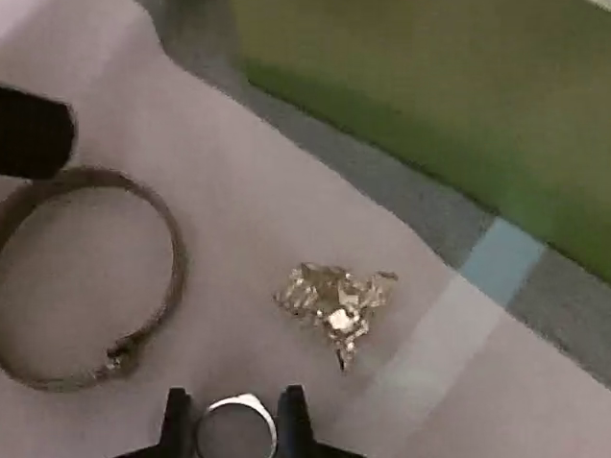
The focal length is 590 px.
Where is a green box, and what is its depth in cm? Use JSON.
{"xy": [585, 110], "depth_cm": 9.5}
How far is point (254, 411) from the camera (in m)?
0.128
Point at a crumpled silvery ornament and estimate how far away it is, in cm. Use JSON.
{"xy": [338, 300], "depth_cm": 13.4}
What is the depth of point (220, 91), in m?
0.170
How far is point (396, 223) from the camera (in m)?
0.143
